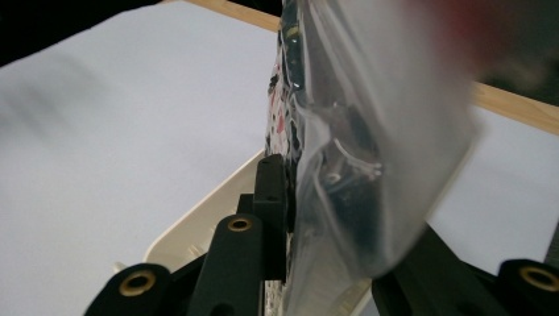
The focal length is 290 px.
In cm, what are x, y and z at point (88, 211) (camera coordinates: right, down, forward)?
(-20.2, 5.7, 30.3)

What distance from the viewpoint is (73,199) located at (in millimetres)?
315

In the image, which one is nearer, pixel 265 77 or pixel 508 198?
pixel 508 198

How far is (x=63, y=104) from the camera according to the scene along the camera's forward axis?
0.422 meters

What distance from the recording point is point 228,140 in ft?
1.140

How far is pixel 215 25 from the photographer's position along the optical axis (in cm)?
53.0

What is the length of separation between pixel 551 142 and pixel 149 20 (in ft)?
2.183

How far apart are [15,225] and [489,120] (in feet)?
1.763

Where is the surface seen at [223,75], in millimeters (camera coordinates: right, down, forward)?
(-84, -124, 431)

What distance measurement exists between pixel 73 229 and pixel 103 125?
0.154m

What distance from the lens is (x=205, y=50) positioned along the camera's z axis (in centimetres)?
48.0

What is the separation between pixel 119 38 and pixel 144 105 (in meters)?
0.225

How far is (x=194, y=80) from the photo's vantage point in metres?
0.430

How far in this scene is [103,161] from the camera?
345mm

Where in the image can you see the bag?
(369, 132)

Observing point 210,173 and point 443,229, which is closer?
point 443,229

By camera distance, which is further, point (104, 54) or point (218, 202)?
point (104, 54)

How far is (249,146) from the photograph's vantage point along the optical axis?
338mm

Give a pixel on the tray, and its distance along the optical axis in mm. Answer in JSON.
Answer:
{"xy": [198, 224], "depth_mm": 240}
